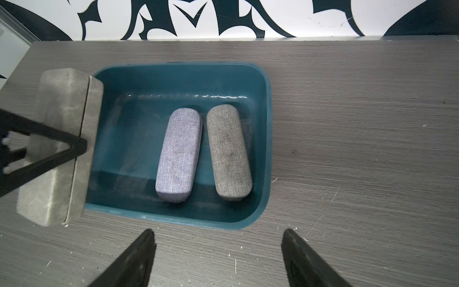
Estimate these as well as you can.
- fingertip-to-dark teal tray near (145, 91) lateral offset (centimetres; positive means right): -17.5
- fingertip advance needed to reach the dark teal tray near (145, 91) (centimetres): 30.3
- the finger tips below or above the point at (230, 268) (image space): above
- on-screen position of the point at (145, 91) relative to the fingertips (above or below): above
